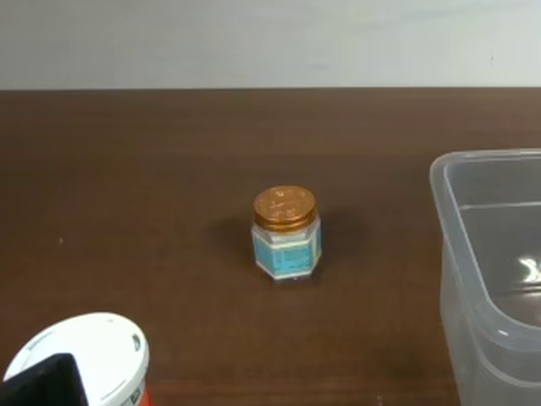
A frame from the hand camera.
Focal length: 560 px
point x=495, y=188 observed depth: 299 mm
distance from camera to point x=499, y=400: 223 mm
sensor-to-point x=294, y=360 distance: 310 mm
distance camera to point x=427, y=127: 521 mm
